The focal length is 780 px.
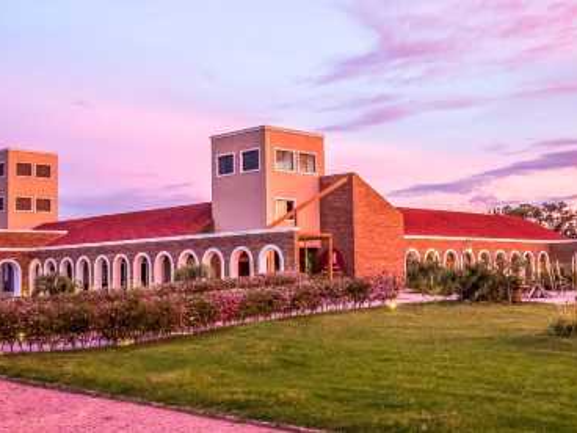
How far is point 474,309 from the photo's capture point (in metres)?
21.4

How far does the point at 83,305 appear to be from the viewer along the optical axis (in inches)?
657

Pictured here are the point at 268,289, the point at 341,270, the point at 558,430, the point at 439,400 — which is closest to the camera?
the point at 558,430

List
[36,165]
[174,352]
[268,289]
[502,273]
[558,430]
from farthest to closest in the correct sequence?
1. [36,165]
2. [502,273]
3. [268,289]
4. [174,352]
5. [558,430]

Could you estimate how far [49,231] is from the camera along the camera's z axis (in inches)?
1874

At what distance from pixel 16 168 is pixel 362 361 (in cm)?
4494

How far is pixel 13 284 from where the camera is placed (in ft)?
159

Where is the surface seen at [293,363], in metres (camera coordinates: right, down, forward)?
(0.09, 2.41, 12.77)

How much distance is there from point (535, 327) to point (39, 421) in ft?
36.6

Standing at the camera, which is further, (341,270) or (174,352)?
(341,270)

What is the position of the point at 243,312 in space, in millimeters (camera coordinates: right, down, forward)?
(-1115, 2406, 19424)

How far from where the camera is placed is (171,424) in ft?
28.5

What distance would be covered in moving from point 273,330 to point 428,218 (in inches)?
1172

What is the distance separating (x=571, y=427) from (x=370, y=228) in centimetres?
2607

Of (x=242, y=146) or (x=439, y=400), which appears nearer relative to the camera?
(x=439, y=400)

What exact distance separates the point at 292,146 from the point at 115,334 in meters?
19.4

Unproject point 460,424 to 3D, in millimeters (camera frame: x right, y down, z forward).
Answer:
(1792, 2169, 8121)

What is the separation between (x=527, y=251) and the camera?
165 feet

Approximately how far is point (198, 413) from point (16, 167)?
47.0 meters

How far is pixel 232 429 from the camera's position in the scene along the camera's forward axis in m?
8.36

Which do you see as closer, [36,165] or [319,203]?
[319,203]

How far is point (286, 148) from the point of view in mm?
34750

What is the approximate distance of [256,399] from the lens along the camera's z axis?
977 centimetres
